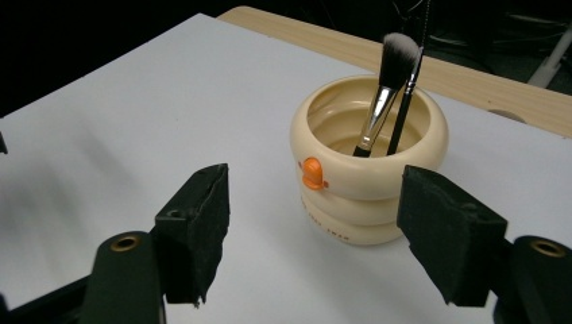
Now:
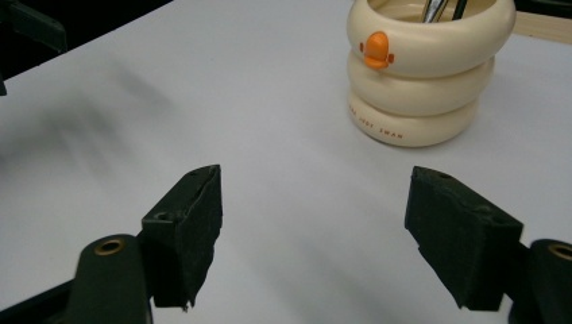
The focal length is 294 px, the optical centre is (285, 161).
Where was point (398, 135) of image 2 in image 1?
[344, 237]
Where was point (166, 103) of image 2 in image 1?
[128, 172]
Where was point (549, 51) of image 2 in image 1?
[501, 129]
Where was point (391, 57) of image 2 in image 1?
[326, 183]
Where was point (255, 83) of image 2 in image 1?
[217, 152]
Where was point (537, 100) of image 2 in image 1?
[485, 188]
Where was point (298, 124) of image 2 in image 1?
[255, 207]
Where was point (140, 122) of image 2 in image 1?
[100, 195]
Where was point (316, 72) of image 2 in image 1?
[277, 142]
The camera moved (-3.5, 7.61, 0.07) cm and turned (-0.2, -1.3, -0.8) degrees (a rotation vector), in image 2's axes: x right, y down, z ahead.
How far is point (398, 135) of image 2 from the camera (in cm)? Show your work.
Match in image 1: (344, 237)
Lens distortion: small
Corrected for the turn = (344, 237) rotated by (0.2, 1.3, 0.8) degrees = (350, 237)
Parallax in y = 237 − 135 = 102 px
Pixels from centre = 237 − 161 = 76 px
Depth = (focal length × move down − pixels from centre × move ahead) / parallax = (294 × 7.61 − 76 × 0.07) / 102 = (2237.34 − 5.32) / 102 = 2232.02 / 102 = 21.9 cm
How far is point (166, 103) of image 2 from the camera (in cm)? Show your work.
Match in image 1: (128, 172)
Lens distortion: small
Corrected for the turn = (128, 172) rotated by (0.2, 1.3, 0.8) degrees = (136, 169)
Parallax in y = 169 − 103 = 66 px
Pixels from centre = 169 − 161 = 8 px
Depth = (focal length × move down − pixels from centre × move ahead) / parallax = (294 × 7.61 − 8 × 0.07) / 66 = (2237.34 − 0.56) / 66 = 2236.78 / 66 = 33.9 cm
